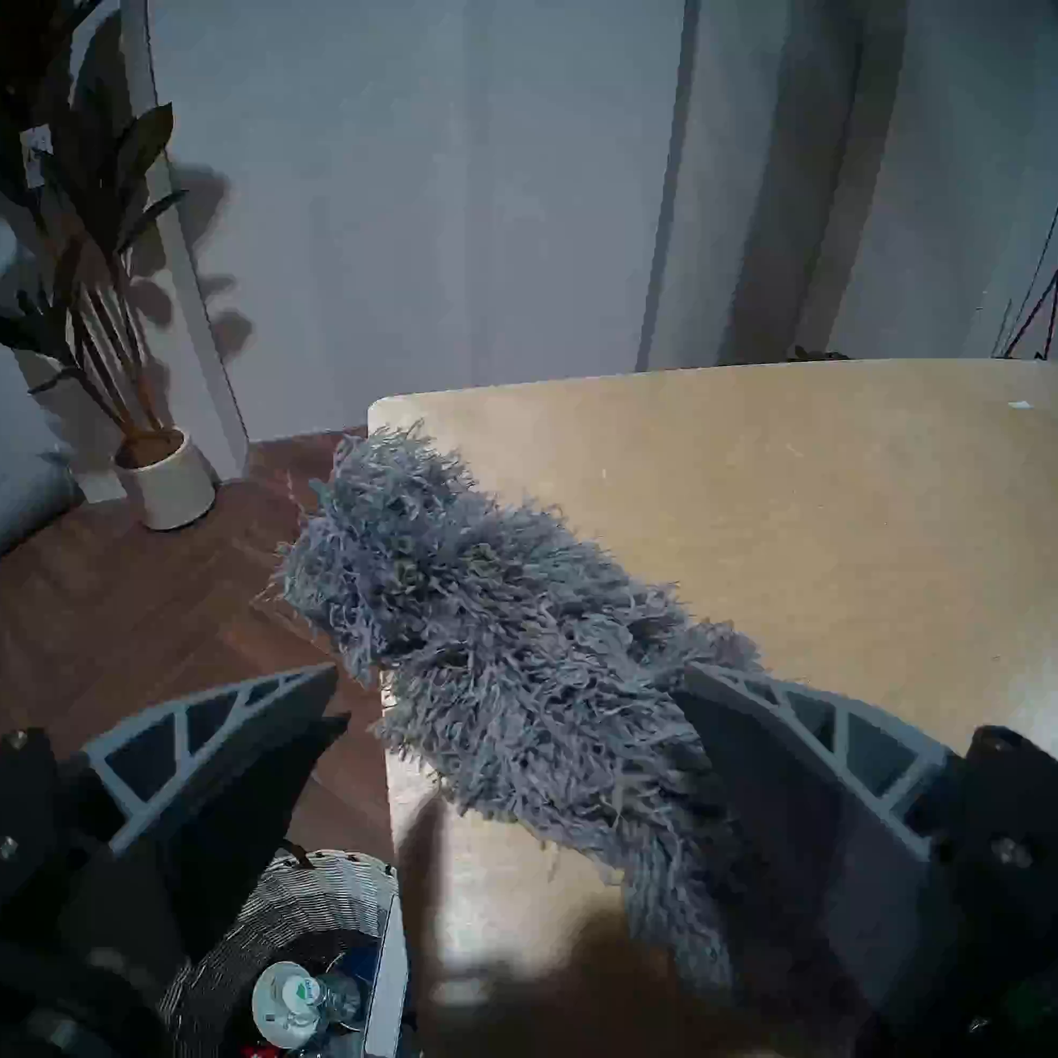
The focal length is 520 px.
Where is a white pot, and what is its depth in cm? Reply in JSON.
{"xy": [172, 490], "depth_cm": 129.8}
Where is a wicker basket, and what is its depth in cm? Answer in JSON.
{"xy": [324, 894], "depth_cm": 57.0}
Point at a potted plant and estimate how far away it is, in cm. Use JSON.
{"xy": [82, 203], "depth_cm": 87.6}
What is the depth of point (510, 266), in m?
1.38
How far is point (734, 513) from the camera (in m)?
0.32
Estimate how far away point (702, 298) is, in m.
1.79
